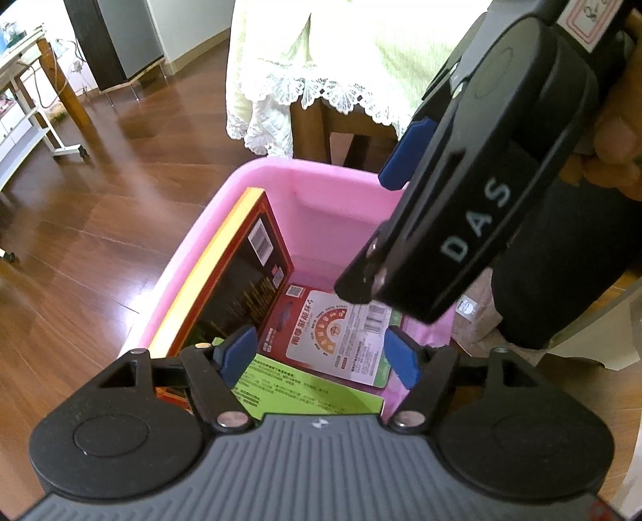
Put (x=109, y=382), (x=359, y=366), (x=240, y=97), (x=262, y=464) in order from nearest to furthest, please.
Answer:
(x=262, y=464) → (x=109, y=382) → (x=359, y=366) → (x=240, y=97)

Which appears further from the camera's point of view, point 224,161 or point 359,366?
point 224,161

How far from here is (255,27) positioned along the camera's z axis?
0.869 ft

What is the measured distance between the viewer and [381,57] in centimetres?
28.3

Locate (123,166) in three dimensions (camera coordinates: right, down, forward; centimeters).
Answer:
(-68.5, -32.5, 82.0)

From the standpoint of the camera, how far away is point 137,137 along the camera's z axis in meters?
0.920

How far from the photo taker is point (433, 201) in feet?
0.206

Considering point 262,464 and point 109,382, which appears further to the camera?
point 109,382

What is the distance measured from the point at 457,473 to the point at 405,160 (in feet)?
0.529

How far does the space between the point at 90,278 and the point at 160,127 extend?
647 millimetres

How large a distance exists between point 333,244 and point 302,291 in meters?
0.054

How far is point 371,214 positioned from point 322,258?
0.084m

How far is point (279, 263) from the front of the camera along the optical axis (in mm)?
271

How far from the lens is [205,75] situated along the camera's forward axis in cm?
116.5

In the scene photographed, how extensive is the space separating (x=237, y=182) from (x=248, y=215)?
34 mm

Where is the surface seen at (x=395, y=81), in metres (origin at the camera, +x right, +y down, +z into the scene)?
(0.085, -0.220, 0.311)

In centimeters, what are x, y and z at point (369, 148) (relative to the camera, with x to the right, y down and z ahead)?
(10.7, -27.5, 68.9)

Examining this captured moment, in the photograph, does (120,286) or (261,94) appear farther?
(120,286)

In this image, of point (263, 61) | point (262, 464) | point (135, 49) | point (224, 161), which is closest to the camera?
point (262, 464)

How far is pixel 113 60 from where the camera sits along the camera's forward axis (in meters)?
0.947

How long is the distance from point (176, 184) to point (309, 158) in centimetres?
43.7

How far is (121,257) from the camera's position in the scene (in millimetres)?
610

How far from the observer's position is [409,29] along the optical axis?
25.5cm
